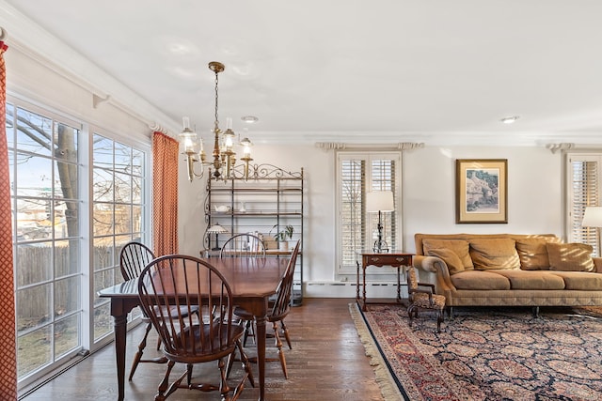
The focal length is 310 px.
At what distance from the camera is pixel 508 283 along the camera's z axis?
3545 millimetres

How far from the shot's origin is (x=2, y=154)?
171cm

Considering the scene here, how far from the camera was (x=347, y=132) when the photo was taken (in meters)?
4.49

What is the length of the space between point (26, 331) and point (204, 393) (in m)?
1.30

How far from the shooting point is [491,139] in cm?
455

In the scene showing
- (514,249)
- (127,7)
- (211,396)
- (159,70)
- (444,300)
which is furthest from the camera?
(514,249)

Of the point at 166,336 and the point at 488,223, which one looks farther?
the point at 488,223

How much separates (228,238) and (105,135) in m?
2.15

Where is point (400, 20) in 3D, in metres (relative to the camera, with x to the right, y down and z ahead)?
(0.59, -1.08, 1.85)

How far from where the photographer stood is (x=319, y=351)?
2.73 metres

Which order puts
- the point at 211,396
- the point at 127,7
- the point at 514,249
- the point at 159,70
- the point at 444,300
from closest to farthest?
the point at 127,7, the point at 211,396, the point at 159,70, the point at 444,300, the point at 514,249

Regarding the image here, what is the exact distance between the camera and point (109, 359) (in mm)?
2574

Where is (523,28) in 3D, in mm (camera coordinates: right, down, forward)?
(1394, -1079, 1937)

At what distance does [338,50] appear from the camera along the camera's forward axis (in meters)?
2.19

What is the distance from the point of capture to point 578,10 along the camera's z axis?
1755mm

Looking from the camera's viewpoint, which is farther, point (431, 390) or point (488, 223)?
point (488, 223)

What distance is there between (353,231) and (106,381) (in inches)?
128

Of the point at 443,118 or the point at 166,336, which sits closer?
the point at 166,336

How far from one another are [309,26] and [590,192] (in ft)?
16.3

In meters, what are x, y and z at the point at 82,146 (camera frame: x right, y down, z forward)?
(-1.86, -0.46, 2.63)

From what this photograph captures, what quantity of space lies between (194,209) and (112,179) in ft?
4.99

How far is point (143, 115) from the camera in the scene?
3236 mm

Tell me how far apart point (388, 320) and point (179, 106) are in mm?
3345
